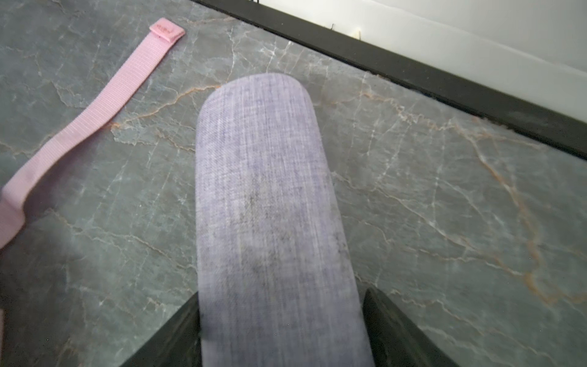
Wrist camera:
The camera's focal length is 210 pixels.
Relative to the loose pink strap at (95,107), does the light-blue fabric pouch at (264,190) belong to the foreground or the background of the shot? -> the foreground
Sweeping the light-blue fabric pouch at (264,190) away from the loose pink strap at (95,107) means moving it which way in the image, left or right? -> right
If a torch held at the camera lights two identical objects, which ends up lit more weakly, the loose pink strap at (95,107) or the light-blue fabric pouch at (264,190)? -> the loose pink strap
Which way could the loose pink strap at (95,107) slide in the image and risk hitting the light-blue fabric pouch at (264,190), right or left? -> right
